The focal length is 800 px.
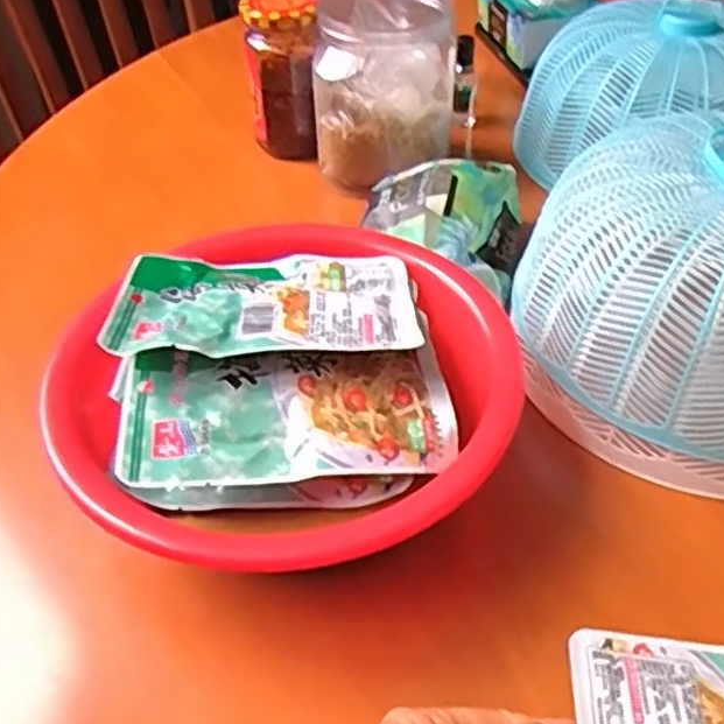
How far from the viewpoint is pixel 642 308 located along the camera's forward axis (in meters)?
0.401

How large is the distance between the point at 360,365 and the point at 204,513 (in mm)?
103

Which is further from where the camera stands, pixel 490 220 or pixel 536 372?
pixel 490 220

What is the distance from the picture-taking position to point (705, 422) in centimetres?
40.4

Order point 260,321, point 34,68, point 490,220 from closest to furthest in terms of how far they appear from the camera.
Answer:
point 260,321 → point 490,220 → point 34,68

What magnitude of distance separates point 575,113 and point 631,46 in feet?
0.210

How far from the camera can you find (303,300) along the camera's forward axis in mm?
419

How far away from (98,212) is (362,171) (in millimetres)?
224

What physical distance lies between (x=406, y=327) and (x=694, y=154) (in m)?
0.197

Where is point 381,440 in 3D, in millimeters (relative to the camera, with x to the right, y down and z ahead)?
(9, 36, 367)

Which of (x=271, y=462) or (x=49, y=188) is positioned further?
(x=49, y=188)

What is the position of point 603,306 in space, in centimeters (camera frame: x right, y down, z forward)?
(12.8, -3.0, 41.8)

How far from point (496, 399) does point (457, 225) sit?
0.170 metres

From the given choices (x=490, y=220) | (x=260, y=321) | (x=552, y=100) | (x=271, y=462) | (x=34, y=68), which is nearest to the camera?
(x=271, y=462)

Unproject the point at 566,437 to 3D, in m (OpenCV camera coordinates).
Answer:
(0.116, 0.043, 0.451)

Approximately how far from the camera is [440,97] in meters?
0.616

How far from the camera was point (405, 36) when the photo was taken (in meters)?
0.585

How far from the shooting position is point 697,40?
1.972 ft

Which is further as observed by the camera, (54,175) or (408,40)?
(54,175)

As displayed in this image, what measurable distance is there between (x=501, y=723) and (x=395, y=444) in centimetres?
12.4

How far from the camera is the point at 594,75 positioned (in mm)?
606

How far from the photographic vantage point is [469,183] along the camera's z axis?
1.772 feet

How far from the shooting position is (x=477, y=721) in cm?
30.9
